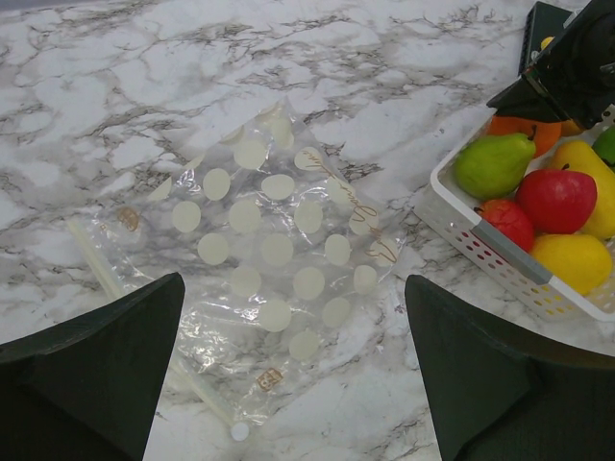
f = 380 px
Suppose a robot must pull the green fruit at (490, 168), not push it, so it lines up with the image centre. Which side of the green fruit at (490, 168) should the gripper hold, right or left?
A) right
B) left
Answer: B)
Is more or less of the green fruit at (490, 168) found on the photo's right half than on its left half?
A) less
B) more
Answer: B)
